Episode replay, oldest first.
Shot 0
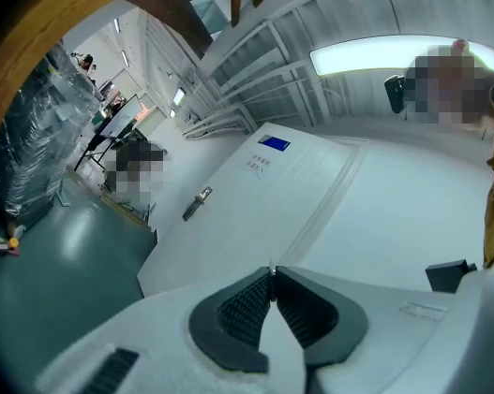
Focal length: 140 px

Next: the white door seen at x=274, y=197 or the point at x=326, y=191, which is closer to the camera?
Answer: point at x=326, y=191
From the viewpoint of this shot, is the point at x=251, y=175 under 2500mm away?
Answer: Yes
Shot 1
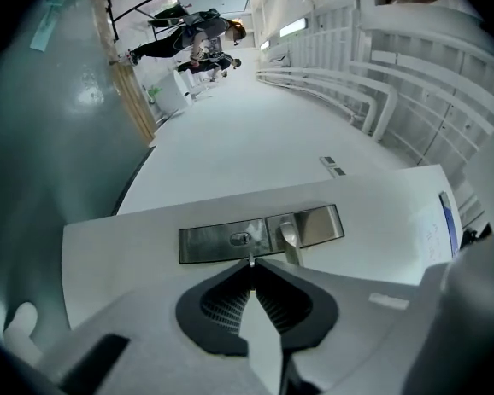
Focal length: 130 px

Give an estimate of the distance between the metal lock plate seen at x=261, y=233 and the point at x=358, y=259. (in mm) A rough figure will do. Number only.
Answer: 213
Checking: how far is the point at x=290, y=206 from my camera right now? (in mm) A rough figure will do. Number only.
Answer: 248
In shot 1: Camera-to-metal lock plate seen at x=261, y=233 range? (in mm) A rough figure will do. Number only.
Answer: 225
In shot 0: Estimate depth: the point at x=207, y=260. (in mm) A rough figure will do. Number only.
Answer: 917
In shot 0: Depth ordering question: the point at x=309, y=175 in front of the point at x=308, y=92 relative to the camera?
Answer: Yes
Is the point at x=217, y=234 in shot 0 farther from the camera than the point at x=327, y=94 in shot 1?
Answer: No
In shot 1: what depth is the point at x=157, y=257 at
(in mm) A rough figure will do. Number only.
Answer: 224
